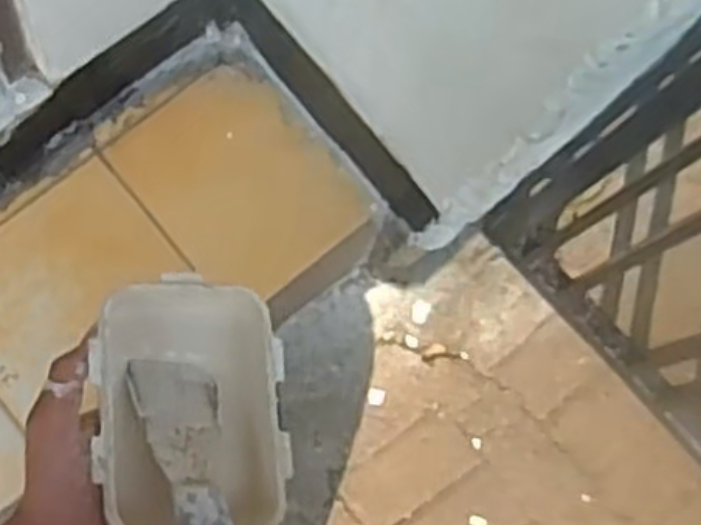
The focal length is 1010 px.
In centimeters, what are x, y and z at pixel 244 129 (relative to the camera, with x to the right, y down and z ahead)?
(-14.6, -17.7, 134.0)

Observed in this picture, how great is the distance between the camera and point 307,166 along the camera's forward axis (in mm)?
1337

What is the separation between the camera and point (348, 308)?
5.118ft

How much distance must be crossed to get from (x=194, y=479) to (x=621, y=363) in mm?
1115

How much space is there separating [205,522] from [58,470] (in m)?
0.08

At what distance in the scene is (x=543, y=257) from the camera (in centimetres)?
151.0

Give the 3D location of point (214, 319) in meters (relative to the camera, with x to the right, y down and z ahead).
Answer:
(-0.077, 0.032, 0.560)

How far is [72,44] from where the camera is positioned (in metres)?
1.15

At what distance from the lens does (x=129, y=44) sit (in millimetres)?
1253

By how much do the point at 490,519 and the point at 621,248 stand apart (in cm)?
46.1

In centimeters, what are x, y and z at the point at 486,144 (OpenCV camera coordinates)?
(12.7, -11.7, 104.6)

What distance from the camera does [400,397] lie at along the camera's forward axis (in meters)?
1.54

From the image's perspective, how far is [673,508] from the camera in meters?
1.55

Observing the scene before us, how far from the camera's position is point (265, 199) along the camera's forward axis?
1.33 m

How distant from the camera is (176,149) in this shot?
4.343 ft
